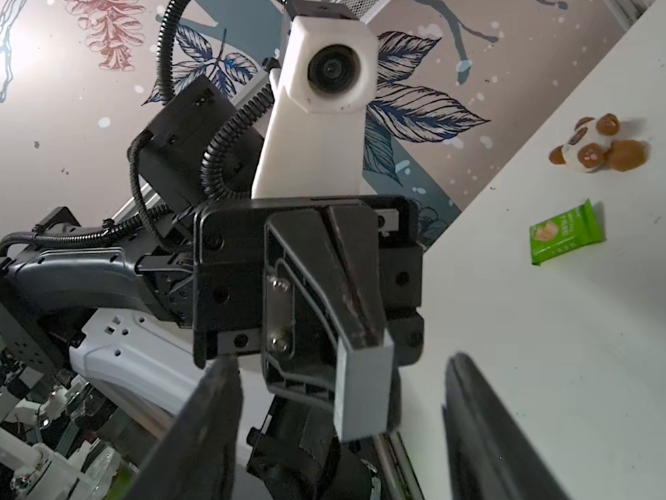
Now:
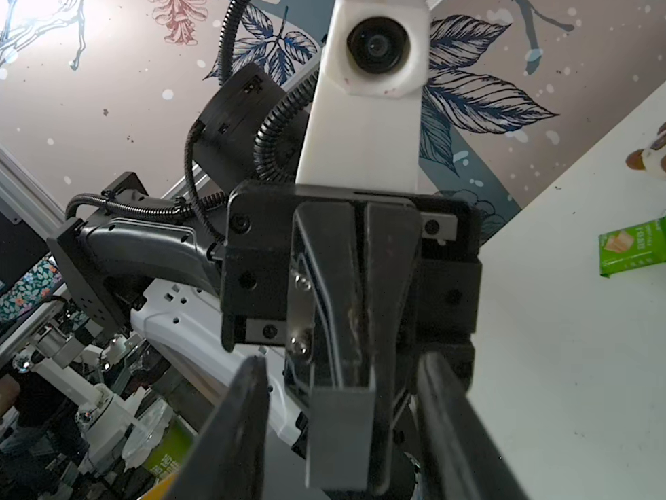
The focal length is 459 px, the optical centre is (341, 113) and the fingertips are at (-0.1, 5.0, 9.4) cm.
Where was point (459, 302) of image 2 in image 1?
[407, 282]
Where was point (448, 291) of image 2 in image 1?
[397, 274]
